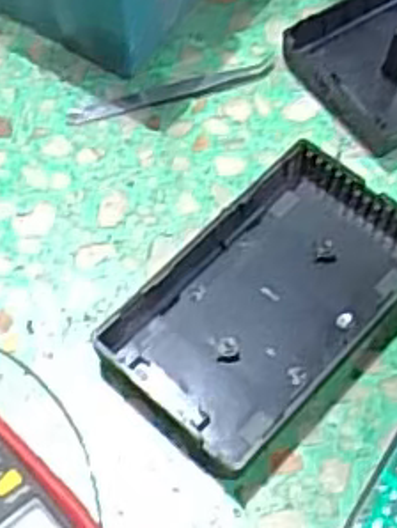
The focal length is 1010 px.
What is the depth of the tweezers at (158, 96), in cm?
55.1
